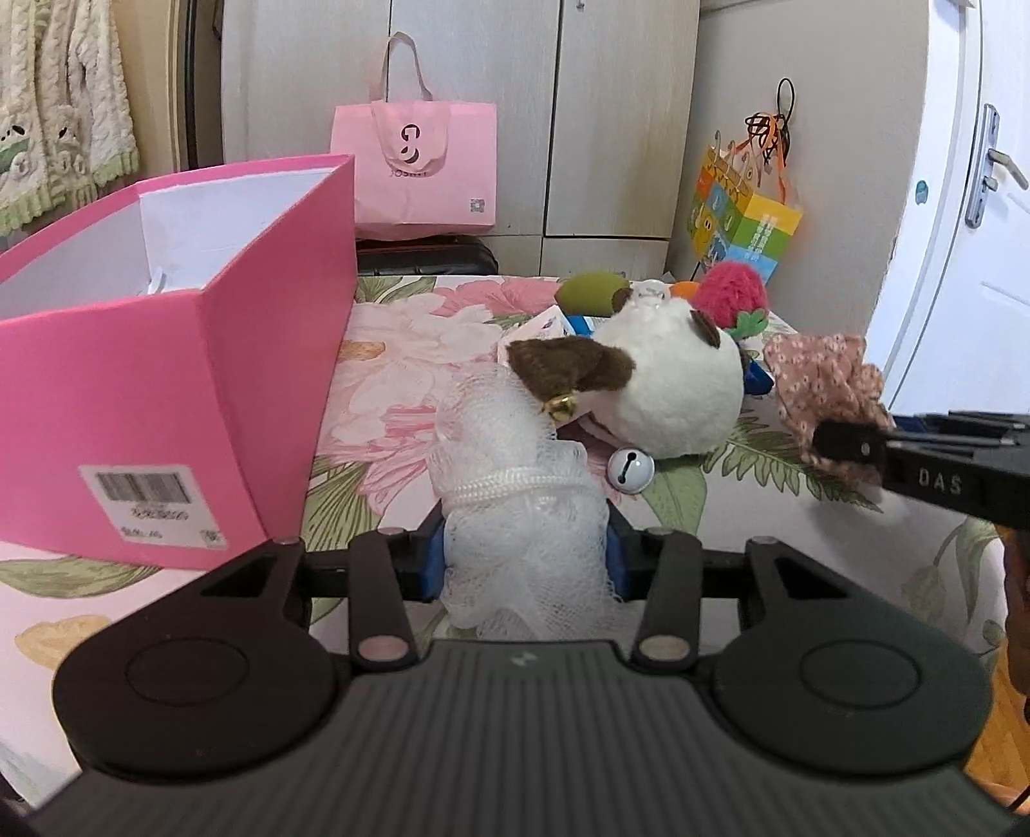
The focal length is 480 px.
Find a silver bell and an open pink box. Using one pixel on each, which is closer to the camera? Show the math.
Silver bell: at (629, 470), depth ~ 19.8 cm
Open pink box: at (174, 361), depth ~ 9.7 cm
Depths: 9.7 < 19.8
Closer to the camera: open pink box
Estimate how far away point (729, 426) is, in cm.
20.3
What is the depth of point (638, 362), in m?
0.181
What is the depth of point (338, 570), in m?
0.090
